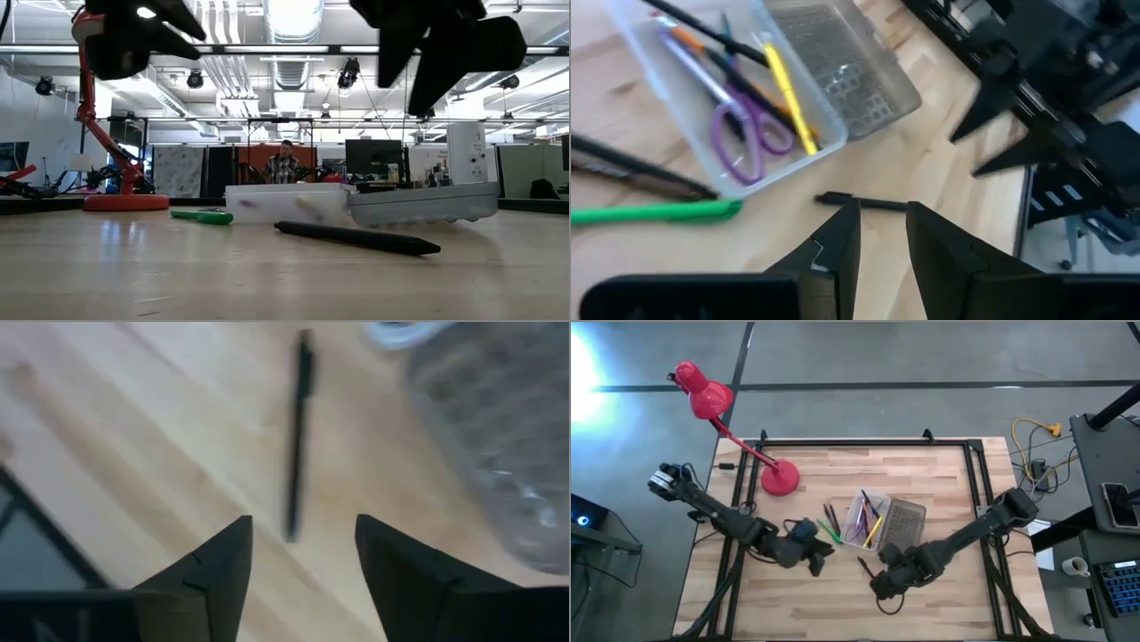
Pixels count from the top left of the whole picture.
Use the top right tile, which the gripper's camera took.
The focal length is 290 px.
Determine whether the green pen @ (657, 212) is within 40 cm of the end-effector fingertips. Reply YES or NO. YES
The yellow pencil @ (789, 93): left or right of the hand? Tell me briefly. Left, as far as I can tell.
By how much should the gripper move forward to bring its tips level with the yellow pencil @ (789, 93)? Give it in cm. Tell me briefly. Around 20.2 cm forward.
